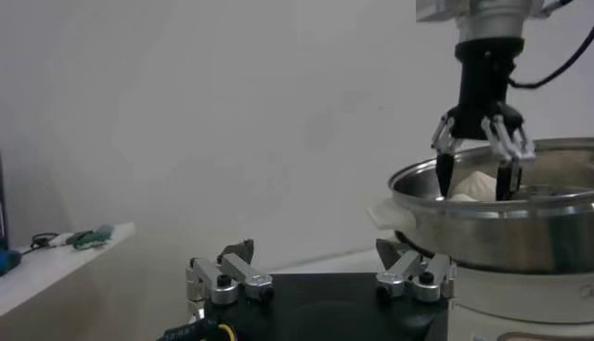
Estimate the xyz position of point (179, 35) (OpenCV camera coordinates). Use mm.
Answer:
(-263, -312, 680)

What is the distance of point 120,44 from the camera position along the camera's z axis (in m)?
0.687

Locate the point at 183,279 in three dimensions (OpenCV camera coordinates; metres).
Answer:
(-0.289, 0.264, 0.774)

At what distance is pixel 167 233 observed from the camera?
29.72 inches

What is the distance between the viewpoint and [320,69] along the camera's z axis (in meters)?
0.680

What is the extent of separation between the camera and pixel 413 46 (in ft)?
2.188

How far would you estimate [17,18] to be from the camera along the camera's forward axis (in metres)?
0.687

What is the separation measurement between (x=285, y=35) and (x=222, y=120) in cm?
23.6

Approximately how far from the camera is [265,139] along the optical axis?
2.329 ft

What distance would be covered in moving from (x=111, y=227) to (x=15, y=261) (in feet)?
0.519

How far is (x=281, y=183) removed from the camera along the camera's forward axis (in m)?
0.726

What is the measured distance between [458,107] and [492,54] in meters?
0.070

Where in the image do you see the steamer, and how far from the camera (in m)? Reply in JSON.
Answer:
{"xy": [501, 222], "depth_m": 0.286}

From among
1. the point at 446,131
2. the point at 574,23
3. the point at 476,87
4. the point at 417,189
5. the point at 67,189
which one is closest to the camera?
the point at 476,87

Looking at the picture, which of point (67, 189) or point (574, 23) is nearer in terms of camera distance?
point (574, 23)

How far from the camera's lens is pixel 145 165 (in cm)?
72.9

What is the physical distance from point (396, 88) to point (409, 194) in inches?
11.97

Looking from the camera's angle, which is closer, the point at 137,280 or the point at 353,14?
the point at 353,14
